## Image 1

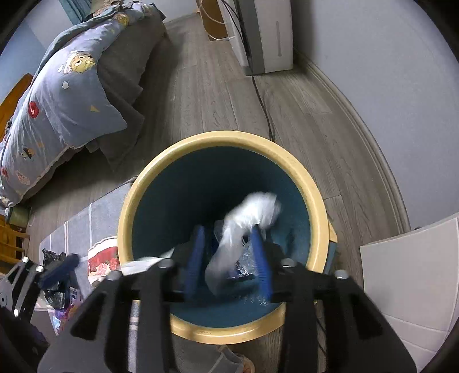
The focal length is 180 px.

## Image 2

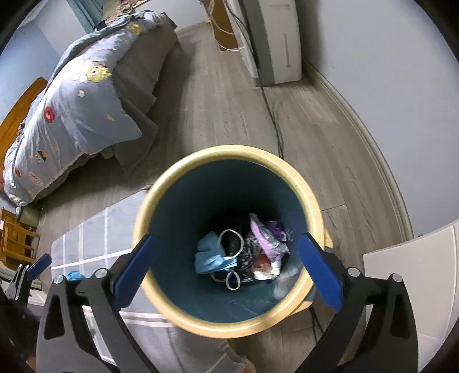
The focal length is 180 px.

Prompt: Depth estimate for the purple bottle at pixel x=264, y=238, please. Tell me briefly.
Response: It's about 12.6 inches away.

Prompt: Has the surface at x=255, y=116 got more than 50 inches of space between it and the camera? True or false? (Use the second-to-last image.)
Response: false

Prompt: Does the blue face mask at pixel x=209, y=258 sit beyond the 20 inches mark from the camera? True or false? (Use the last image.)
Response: false

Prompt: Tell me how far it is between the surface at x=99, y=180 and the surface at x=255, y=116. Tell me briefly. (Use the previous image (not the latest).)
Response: That's roughly 27.8 inches.

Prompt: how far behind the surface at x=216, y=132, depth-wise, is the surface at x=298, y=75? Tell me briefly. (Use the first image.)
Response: It's 15.4 inches farther away.

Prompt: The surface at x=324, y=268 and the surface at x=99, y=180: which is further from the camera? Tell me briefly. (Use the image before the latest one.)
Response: It would be the surface at x=99, y=180.

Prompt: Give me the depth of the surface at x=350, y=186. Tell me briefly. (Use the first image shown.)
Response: 16.1 inches, roughly.

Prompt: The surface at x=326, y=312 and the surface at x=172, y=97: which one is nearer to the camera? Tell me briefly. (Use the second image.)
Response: The nearer one is the surface at x=326, y=312.

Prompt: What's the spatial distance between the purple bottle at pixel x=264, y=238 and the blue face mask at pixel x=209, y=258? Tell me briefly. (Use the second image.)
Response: approx 4.7 inches

